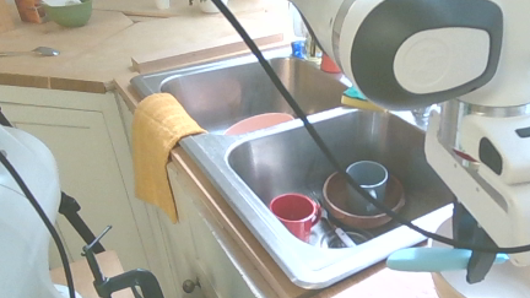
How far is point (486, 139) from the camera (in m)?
0.378
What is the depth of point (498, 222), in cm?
41.6
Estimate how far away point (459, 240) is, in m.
0.526
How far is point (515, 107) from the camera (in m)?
0.378
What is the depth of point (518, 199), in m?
0.369
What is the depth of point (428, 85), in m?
0.334
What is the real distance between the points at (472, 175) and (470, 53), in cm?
14.9
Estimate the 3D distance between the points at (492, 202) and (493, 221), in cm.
1.7
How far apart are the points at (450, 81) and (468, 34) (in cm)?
3.2
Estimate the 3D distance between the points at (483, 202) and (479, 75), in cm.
13.7
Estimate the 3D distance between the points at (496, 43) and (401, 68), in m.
0.069
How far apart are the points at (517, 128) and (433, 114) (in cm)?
13.7
